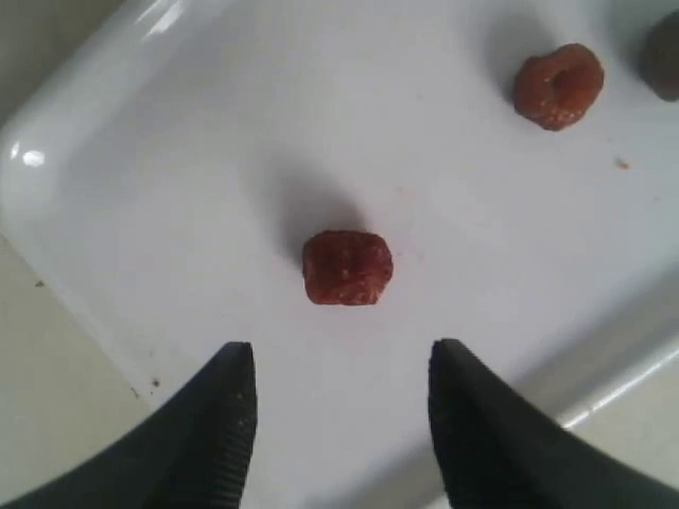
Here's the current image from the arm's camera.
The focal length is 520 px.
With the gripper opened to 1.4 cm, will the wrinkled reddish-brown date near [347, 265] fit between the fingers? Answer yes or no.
no
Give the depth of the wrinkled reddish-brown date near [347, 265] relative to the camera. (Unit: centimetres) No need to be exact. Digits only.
16
